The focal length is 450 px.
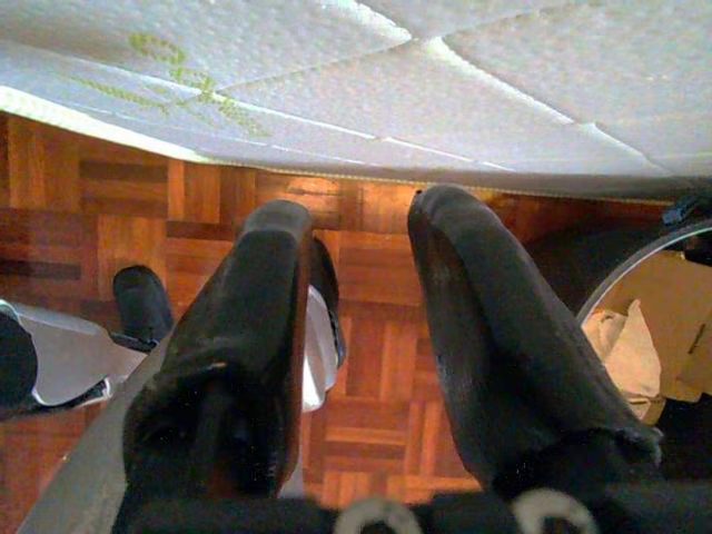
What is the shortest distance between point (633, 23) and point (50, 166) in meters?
0.745

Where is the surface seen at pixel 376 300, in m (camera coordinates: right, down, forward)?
(0.032, 0.057, 0.688)

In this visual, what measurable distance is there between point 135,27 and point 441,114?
0.138 m

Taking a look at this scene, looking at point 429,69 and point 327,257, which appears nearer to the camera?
point 429,69

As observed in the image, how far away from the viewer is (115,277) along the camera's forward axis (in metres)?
0.677

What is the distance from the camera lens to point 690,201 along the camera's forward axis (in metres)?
0.386

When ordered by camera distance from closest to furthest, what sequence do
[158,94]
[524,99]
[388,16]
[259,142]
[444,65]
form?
[388,16]
[444,65]
[524,99]
[158,94]
[259,142]

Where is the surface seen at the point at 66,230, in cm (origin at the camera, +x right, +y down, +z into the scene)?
(-42.9, -4.8, 66.7)

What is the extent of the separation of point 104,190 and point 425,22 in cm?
65.8

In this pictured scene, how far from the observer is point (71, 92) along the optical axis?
255 mm

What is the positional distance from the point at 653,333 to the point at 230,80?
532 millimetres

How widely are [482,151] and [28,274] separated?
2.260ft

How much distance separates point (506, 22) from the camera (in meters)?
0.122

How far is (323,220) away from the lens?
2.173 ft

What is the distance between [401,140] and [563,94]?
0.143 metres

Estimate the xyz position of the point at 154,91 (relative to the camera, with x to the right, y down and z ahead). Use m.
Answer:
(-0.102, -0.087, 0.228)

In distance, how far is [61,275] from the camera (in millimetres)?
679

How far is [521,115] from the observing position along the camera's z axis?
8.51 inches

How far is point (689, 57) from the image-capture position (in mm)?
138

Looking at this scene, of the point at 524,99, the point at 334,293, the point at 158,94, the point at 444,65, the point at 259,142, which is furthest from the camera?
the point at 334,293

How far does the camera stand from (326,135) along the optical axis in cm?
31.4

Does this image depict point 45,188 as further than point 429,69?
Yes
